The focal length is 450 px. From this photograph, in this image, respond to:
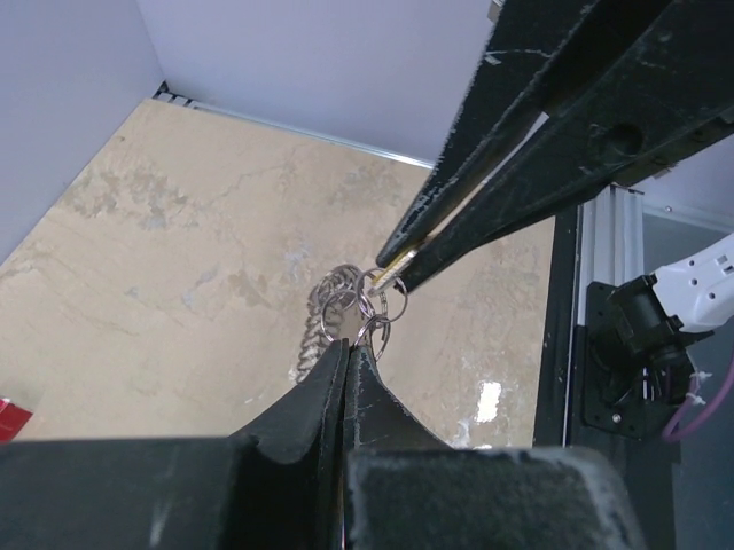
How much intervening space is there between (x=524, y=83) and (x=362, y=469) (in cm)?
9.6

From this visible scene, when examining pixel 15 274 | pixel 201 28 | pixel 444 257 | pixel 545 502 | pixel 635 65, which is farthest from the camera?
pixel 201 28

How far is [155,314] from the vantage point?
1.823 feet

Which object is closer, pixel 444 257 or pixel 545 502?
pixel 545 502

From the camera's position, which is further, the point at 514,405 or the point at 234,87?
the point at 234,87

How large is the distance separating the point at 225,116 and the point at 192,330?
38.8cm

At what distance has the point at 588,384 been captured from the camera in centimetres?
53.7

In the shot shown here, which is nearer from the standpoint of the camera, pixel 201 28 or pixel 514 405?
pixel 514 405

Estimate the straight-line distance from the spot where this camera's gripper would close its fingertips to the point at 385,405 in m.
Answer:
0.06

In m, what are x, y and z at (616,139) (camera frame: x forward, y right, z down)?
(0.095, 0.052, -0.030)

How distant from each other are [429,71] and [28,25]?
0.51m

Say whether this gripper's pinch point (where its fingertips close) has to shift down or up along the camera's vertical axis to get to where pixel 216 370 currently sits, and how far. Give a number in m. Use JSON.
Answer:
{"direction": "down", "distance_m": 0.084}

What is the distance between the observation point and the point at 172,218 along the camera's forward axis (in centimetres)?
63.0

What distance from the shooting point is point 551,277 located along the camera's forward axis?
24.50 inches

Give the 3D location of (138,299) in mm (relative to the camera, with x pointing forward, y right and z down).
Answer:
(564, -300, 27)

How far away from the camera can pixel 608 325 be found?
1.843ft

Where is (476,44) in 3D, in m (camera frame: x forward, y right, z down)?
(0.582, 0.134, -0.308)

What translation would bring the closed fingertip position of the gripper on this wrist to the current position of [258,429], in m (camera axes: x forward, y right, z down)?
(-0.069, -0.012, 0.002)

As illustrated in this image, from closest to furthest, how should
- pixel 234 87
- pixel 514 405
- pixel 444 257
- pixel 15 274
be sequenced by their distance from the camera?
pixel 444 257, pixel 514 405, pixel 15 274, pixel 234 87

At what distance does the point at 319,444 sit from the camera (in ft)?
0.24

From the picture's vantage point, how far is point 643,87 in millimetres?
86

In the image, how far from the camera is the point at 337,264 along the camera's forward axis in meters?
0.61

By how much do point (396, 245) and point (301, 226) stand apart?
0.52 metres

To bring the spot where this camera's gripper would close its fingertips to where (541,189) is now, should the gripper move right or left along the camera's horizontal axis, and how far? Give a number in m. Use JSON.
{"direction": "right", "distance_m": 0.049}

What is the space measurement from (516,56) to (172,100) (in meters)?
0.83

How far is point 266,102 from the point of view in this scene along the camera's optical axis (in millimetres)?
769
